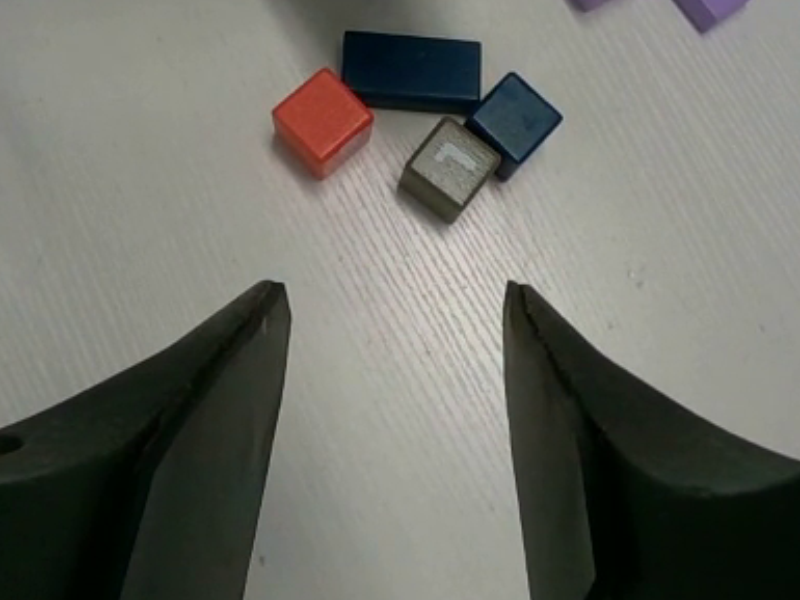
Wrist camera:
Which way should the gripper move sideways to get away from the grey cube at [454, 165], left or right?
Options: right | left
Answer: left
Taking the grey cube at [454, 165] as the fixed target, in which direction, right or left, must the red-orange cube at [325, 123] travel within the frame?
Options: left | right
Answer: right
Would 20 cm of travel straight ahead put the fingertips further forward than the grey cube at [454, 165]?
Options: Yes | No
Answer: Yes
